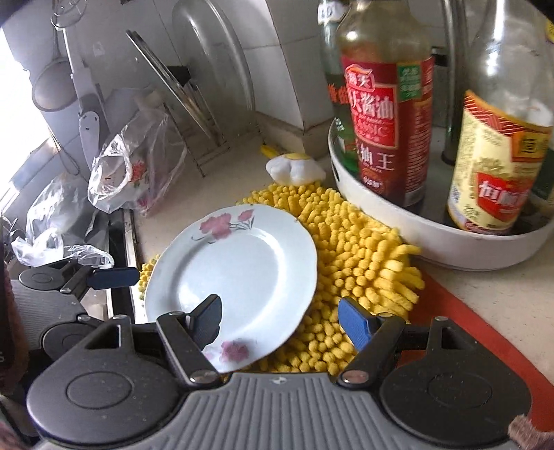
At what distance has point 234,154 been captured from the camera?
0.402 meters

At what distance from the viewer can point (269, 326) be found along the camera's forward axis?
0.185 meters

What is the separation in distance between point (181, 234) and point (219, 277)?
0.258 ft

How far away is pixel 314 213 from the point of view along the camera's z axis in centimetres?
24.3

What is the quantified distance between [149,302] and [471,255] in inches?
11.13

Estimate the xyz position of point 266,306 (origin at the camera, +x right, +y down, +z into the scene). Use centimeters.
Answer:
(-1.0, 5.4, 20.1)

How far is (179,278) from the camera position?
0.816ft

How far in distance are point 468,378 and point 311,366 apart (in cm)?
12.8

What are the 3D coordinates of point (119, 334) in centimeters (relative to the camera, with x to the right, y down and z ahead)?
(-5.1, 3.1, 6.8)

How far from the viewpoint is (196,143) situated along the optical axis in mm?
376

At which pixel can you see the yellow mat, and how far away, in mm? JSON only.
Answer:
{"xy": [364, 242], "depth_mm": 202}

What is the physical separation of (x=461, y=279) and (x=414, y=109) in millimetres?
146

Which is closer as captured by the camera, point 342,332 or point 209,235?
point 342,332

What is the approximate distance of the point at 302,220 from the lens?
0.242 meters

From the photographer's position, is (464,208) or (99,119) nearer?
(464,208)

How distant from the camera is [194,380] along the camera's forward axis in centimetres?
5.4

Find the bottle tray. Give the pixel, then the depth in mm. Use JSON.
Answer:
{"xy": [433, 242], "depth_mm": 171}

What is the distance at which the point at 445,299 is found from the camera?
0.173 m

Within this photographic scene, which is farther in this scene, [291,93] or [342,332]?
[291,93]
